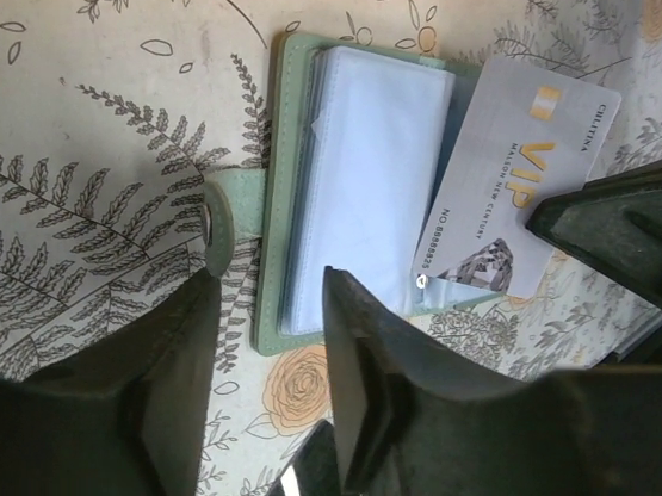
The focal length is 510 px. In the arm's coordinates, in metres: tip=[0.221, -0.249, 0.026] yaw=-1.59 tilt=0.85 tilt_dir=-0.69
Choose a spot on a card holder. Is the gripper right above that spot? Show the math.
Card holder: at (382, 97)
Going straight down, the gripper lands at: (243, 265)
Gap right in the picture: about 0.047 m
Gap up in the picture: about 0.052 m
Picture right, in the arm's axes = (cos(yaw), sin(yaw)) = (cos(-1.59), sin(-1.59)) = (-0.019, -1.000)
Picture up, in the arm's axes = (-sin(yaw), cos(yaw)) = (1.000, -0.019)
Move = gap right * picture right + gap up * picture up = 0.047 * (-0.019, -1.000) + 0.052 * (1.000, -0.019) = (0.051, -0.048) m
Goal = tip + move = (0.221, -0.249) + (0.051, -0.048) = (0.272, -0.297) m
Length of the move = sqrt(0.051^2 + (-0.048)^2) = 0.070 m
Lined up (within 0.02 m)? 0.070 >= 0.02, so no
